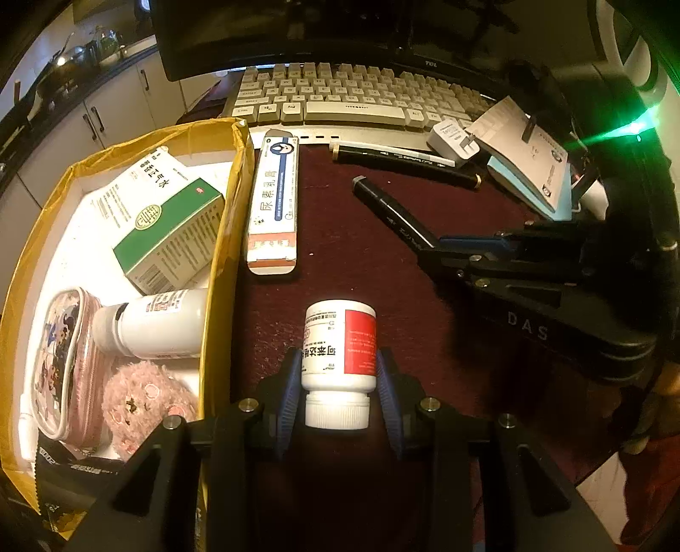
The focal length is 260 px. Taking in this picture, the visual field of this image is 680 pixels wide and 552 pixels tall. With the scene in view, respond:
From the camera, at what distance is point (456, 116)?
0.248 metres

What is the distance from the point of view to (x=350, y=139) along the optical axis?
23.0cm

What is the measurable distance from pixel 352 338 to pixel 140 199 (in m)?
0.150

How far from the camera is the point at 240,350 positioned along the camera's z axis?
13.6 cm

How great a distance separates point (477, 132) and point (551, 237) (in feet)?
0.620

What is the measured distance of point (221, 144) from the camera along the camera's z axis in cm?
18.8

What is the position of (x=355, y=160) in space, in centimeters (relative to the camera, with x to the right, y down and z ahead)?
(1.4, -11.3, 21.4)

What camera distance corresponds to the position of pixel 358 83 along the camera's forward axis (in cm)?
24.9

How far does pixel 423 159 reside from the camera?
0.703 ft

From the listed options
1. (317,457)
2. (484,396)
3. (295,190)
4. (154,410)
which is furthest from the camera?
(295,190)

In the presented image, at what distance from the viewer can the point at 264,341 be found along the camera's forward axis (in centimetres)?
14.0

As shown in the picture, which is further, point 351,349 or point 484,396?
point 484,396

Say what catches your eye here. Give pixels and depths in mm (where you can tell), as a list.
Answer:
- pink pouch [63,364]
- red label [361,343]: 110 mm
- pink plush [144,403]: 85 mm
- green-and-white carton [166,224]: 115 mm
- yellow box [221,263]: 115 mm
- white bottle [157,322]: 101 mm

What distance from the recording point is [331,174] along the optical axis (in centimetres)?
20.8

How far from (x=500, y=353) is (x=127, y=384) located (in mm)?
219

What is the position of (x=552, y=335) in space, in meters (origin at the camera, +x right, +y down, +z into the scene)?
(0.072, 0.017, 0.066)

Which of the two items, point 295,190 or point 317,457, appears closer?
point 317,457

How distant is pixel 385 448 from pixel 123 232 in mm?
191
